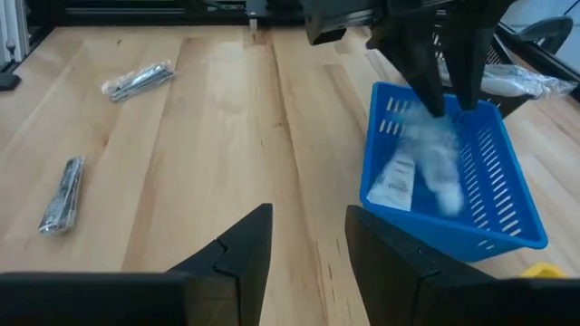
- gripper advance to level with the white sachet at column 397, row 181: 13.6 cm
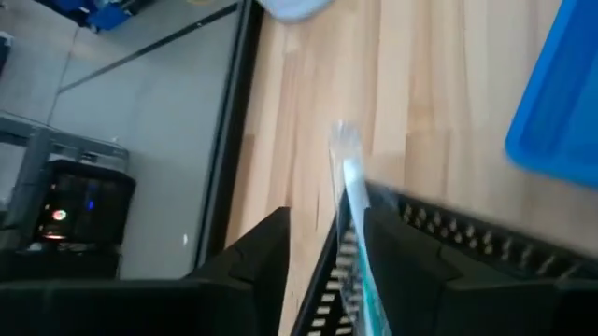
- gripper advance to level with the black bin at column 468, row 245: 0.7 cm
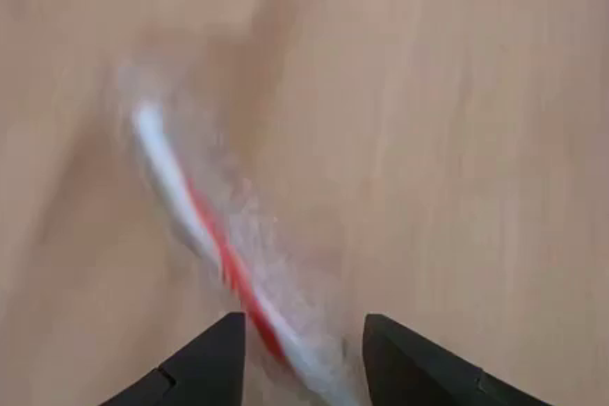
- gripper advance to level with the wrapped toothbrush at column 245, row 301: 1.3 cm
